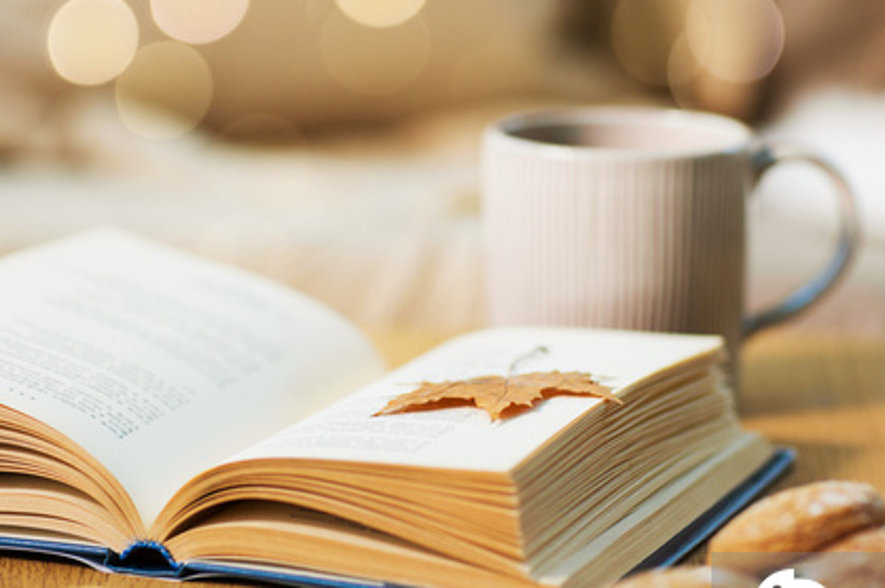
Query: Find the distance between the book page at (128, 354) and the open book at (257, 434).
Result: ~43 mm
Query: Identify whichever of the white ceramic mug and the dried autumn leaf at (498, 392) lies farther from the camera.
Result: the white ceramic mug
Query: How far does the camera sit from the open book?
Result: ~591 mm
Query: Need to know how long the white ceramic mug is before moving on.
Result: ~112 mm
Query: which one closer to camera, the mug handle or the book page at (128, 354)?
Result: the book page
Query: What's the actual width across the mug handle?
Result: ~38 mm
